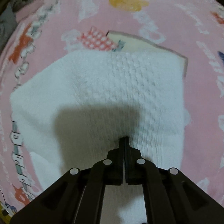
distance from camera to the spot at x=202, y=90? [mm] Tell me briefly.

The spot at x=202, y=90 lies at roughly 130mm from the camera.

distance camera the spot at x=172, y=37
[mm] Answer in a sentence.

The estimated depth of the spot at x=172, y=37 from the camera is 135mm.

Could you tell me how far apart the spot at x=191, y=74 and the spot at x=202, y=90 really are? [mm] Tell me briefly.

The spot at x=191, y=74 and the spot at x=202, y=90 are 35mm apart.

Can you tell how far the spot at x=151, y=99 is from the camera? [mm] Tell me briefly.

The scene depth at the spot at x=151, y=99 is 114mm.

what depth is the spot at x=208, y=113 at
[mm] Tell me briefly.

Measured from the camera, the spot at x=208, y=113 is 126mm away.

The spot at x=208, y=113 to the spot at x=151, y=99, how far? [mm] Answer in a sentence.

The spot at x=208, y=113 and the spot at x=151, y=99 sit about 123mm from each other.

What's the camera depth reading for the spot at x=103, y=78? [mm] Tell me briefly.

The spot at x=103, y=78 appears at a camera distance of 116mm.

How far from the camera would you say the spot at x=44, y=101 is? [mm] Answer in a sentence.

The camera's distance to the spot at x=44, y=101 comes out to 136mm.

